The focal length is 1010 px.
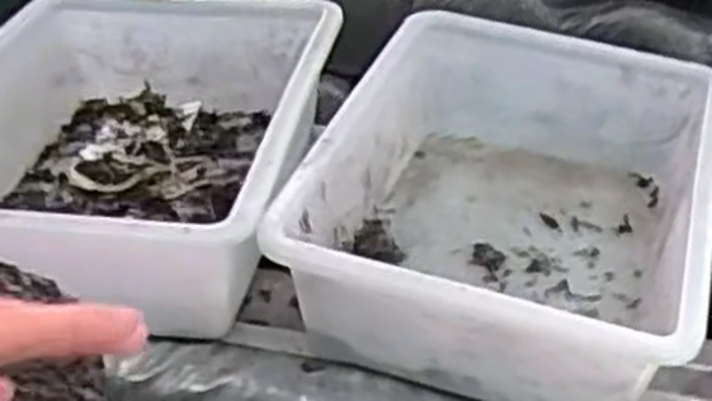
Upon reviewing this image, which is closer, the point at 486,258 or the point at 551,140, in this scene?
the point at 486,258

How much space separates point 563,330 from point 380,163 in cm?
26.8

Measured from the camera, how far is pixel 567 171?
902 mm

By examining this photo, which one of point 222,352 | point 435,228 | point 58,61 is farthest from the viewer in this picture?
point 58,61

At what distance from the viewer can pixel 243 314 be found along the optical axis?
74.0 cm

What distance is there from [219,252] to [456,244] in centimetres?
24.8

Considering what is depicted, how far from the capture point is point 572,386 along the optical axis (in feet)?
2.09

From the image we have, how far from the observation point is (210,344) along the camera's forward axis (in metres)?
0.72

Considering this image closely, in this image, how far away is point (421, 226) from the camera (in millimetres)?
846

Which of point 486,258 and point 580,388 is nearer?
point 580,388

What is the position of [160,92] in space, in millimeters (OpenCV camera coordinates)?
(-185, -104, 987)

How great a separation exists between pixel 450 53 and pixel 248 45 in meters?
0.19

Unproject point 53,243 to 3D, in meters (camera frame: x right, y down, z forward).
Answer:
(-0.186, 0.026, 0.648)

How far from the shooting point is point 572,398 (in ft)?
2.13

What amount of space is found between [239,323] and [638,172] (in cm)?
38.8

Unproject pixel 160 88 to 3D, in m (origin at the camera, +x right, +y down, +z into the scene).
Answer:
(-0.185, -0.108, 0.985)

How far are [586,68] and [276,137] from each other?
0.32 metres

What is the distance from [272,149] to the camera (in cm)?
69.4

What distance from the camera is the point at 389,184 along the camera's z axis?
0.84 meters

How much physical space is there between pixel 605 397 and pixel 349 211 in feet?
0.78

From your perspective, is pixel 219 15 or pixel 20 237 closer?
pixel 20 237

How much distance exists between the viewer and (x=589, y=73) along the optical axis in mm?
882

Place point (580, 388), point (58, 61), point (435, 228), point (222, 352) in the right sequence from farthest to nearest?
1. point (58, 61)
2. point (435, 228)
3. point (222, 352)
4. point (580, 388)
